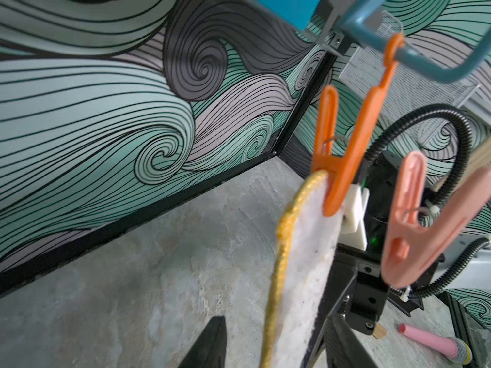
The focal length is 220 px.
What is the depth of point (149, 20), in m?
0.23
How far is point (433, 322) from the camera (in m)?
0.59
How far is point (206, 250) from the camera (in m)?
0.39
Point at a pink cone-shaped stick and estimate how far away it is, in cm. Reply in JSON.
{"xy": [430, 340], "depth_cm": 49.7}
